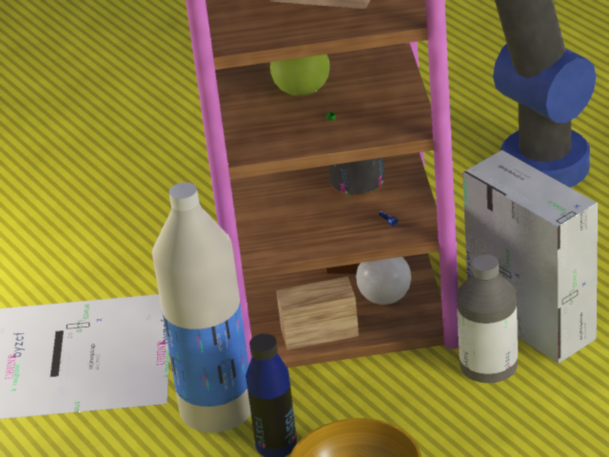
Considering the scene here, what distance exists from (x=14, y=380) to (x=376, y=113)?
1.813 feet

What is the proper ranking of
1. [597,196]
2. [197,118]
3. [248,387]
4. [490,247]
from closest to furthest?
[248,387] < [490,247] < [597,196] < [197,118]

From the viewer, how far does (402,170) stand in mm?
2191

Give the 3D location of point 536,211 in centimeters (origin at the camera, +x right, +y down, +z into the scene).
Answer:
(26.1, -1.9, 202.4)

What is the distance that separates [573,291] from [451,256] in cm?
14.6

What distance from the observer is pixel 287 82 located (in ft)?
6.726

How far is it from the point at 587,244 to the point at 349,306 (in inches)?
11.51

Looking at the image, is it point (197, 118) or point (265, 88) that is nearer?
point (265, 88)

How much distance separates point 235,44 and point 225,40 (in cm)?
1.5

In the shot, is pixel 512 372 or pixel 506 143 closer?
pixel 512 372

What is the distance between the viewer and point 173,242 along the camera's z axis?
1.936 m

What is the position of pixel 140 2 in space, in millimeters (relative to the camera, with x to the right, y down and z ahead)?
(-266, -366, 2914)

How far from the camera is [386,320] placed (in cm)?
218.6

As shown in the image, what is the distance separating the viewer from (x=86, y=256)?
237.0 cm

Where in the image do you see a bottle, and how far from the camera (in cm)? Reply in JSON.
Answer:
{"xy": [270, 399], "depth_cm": 197.7}

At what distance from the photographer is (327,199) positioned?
2.156 m

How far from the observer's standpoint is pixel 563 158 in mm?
2393

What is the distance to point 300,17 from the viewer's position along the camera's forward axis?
6.380 ft
